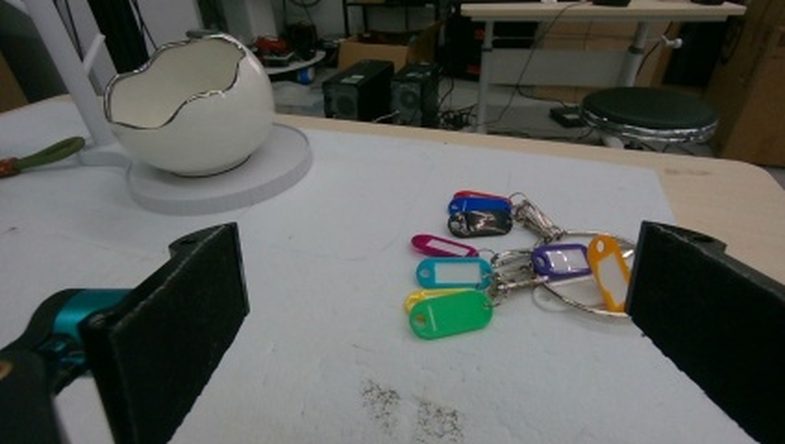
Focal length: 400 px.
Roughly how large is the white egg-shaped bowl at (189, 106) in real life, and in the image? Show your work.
Physical size ≈ 12.5 cm
Opposite edges: (130, 150), (262, 65)
Apparent size = √((262 − 130)² + (150 − 65)²) = 157 px
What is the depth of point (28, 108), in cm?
57.1
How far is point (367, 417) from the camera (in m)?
0.183
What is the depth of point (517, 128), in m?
2.065
